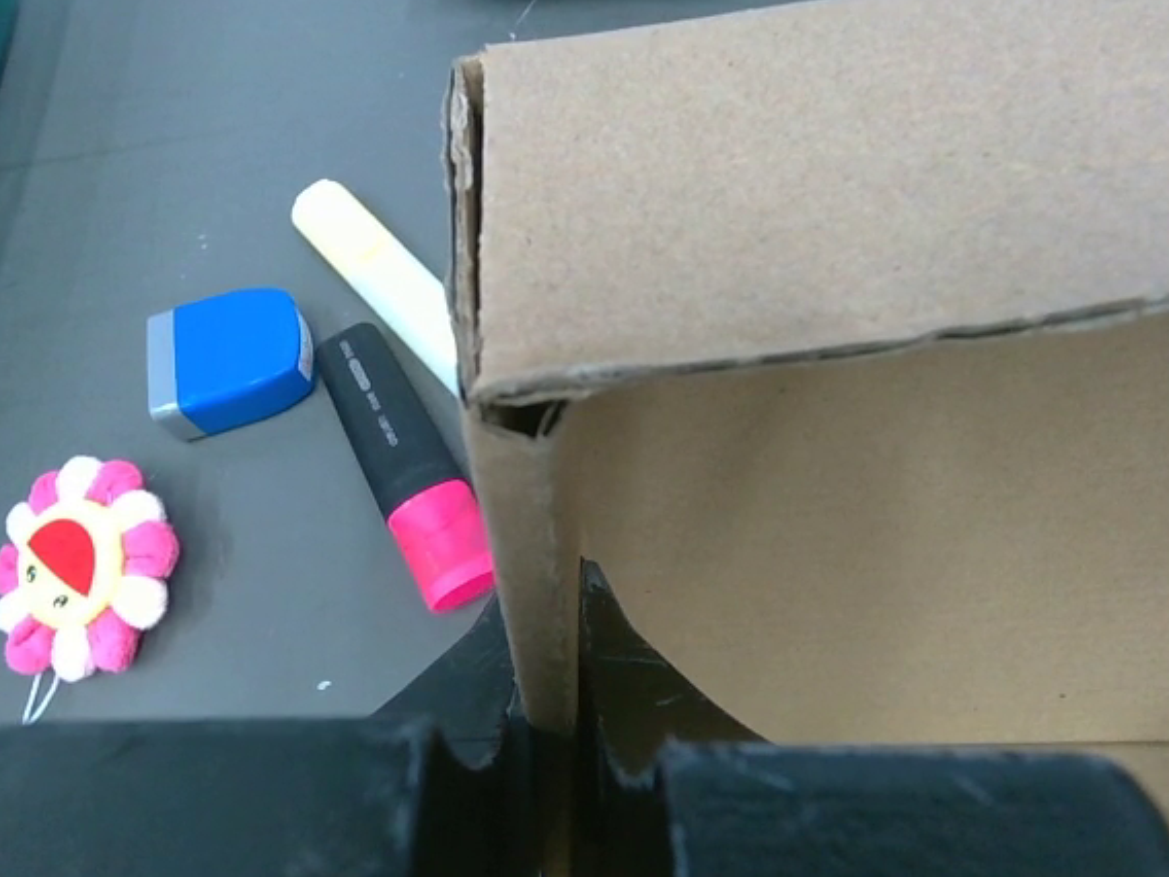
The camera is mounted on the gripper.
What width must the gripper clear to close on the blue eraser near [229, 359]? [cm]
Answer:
5.6 cm
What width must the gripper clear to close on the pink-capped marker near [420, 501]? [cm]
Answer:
2.6 cm
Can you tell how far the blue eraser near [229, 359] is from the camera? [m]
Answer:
0.265 m
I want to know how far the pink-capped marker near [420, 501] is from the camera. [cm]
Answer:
23.9 cm
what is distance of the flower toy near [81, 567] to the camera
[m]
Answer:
0.243 m
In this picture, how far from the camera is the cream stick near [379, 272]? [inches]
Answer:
11.0 in
